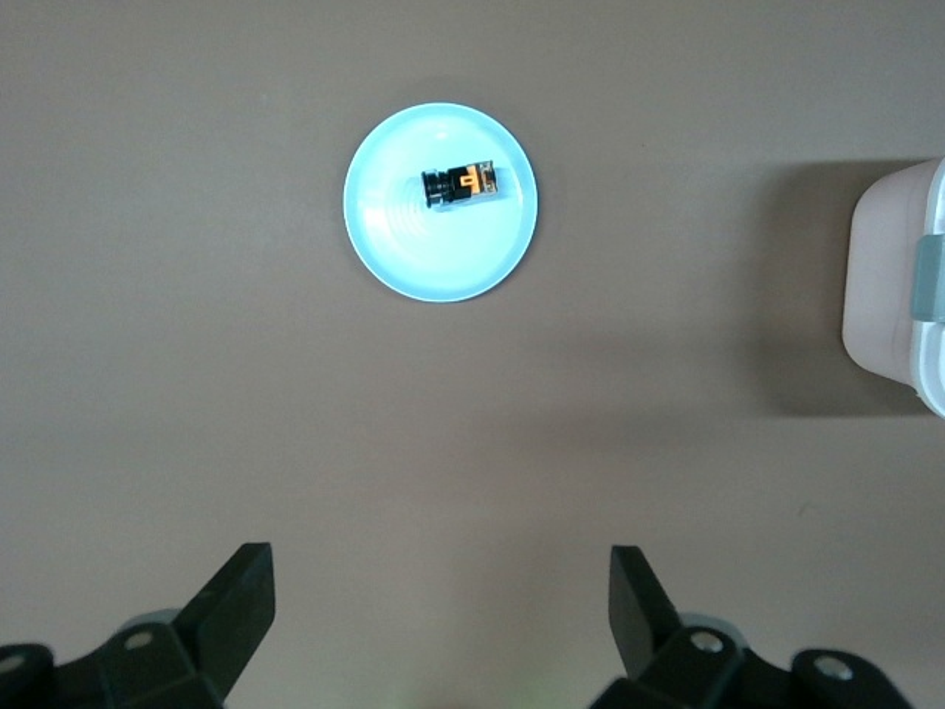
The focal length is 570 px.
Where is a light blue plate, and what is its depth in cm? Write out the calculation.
Location: (399, 253)
Edge pixels: (440, 104), (440, 302)
Apparent size = 302 - 104 = 198 px
True size ≈ 18.6 cm
Distance from the camera = focal length * true size / apparent size = 570 * 18.6 / 198 = 53.5 cm
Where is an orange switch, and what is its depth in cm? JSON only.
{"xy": [464, 182], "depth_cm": 52.4}
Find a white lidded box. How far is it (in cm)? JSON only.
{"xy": [892, 281], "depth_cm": 48.9}
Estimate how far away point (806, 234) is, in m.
0.57
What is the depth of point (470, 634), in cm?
64.1
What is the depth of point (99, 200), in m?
0.56
